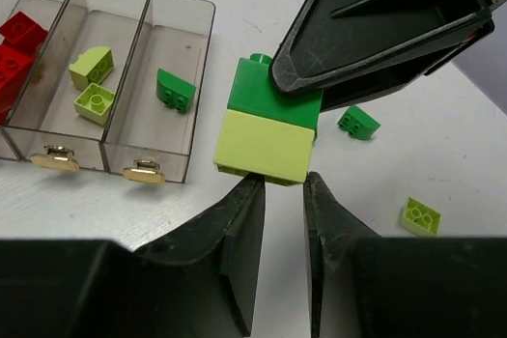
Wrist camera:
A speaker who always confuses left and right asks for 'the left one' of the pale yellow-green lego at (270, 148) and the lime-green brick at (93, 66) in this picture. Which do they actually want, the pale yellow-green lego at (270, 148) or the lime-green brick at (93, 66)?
the pale yellow-green lego
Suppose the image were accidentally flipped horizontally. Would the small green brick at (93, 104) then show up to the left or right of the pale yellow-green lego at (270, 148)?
right
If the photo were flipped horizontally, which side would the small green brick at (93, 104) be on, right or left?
right
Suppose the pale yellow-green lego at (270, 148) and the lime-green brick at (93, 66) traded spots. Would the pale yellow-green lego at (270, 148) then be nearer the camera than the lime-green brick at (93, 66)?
no
